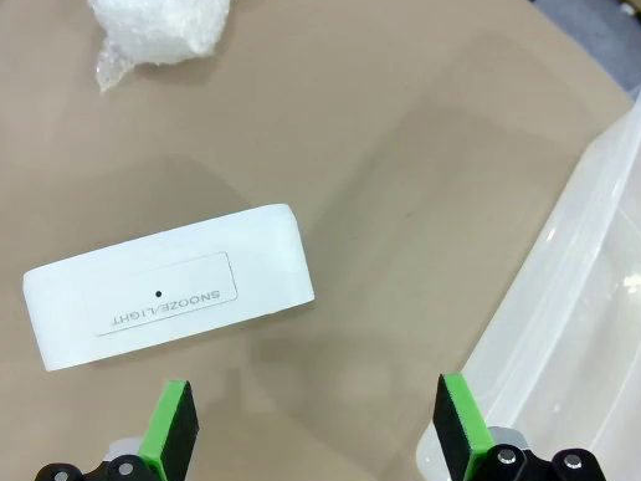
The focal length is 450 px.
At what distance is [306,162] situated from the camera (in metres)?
0.283

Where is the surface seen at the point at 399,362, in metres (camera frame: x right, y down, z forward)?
(0.049, 0.074, 0.270)

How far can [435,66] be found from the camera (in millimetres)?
315

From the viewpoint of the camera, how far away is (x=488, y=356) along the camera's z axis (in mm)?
248

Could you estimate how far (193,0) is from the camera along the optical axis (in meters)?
0.221

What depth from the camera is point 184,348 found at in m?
0.248

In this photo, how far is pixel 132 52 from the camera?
0.790ft

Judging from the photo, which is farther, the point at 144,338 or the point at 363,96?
the point at 363,96

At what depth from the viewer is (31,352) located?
0.230 meters

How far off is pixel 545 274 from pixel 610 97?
9.51 inches

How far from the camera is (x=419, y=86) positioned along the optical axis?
309 mm

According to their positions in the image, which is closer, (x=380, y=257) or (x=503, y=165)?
(x=380, y=257)

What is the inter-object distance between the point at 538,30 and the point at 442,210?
21.4 centimetres

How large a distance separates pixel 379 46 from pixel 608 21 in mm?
1976

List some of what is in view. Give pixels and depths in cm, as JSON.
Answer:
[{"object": "bare clock", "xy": [167, 302], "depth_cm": 18.4}]

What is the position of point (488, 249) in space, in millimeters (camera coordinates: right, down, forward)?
(115, 5, 295)

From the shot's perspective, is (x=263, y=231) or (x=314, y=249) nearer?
(x=263, y=231)

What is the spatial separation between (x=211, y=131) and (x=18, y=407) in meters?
0.213
